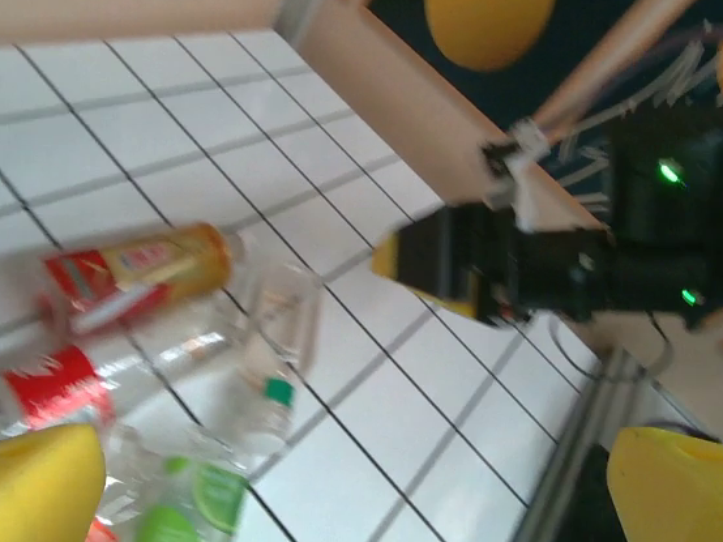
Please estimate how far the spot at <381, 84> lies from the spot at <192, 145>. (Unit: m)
0.362
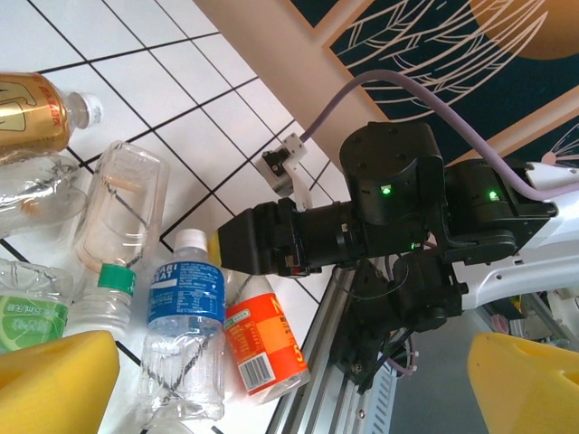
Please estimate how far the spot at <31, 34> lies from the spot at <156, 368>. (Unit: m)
0.360
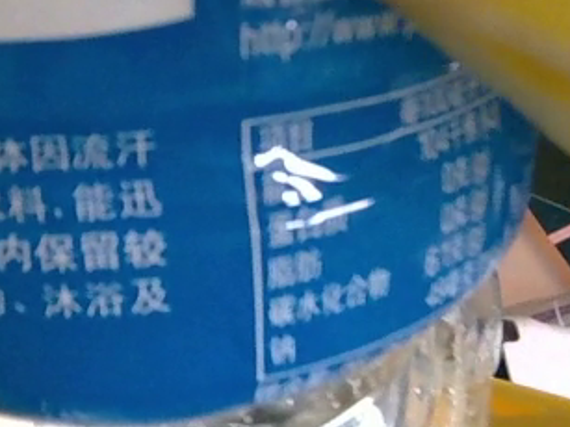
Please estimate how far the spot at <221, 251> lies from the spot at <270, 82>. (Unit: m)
0.013
